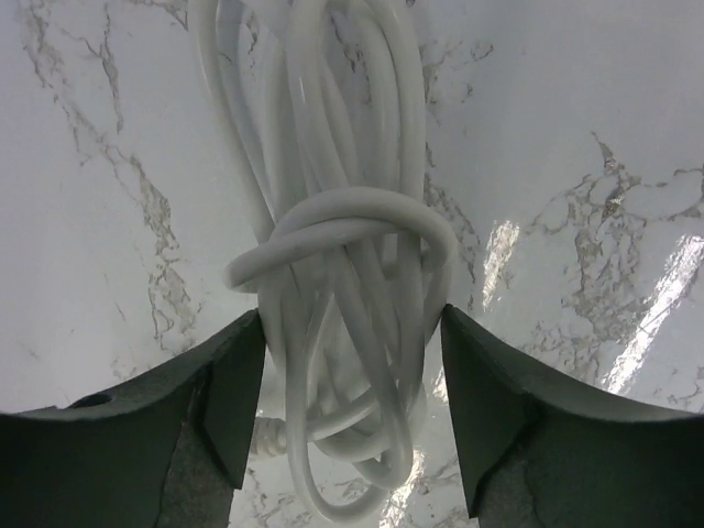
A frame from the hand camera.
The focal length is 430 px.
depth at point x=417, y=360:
0.13 metres.
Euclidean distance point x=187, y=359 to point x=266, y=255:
0.03 metres.
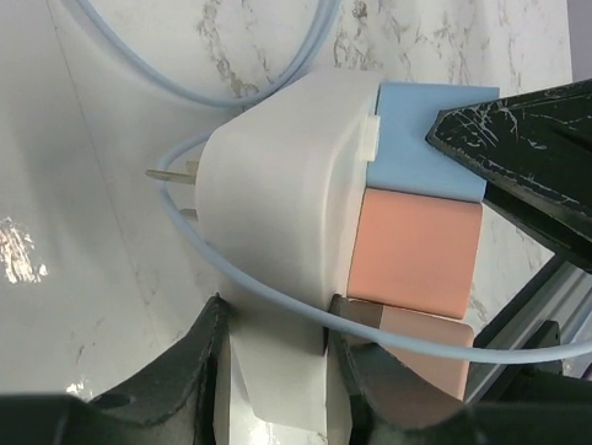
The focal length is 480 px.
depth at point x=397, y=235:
0.17 metres.
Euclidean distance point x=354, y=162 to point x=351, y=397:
0.08 metres.
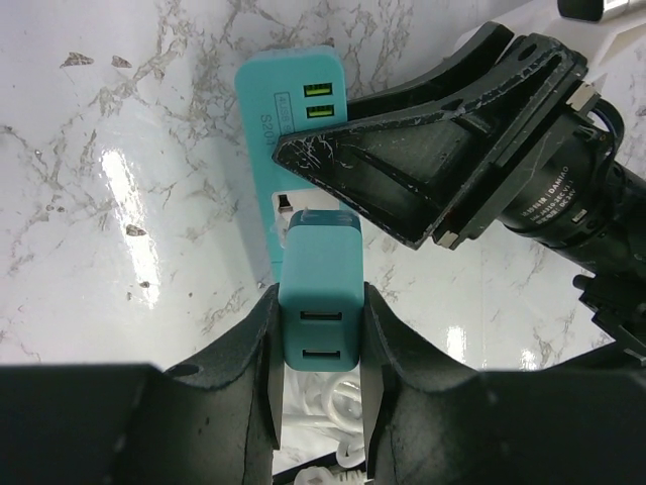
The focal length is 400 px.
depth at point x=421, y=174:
0.18 metres.
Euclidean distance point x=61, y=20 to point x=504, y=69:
0.21 metres.
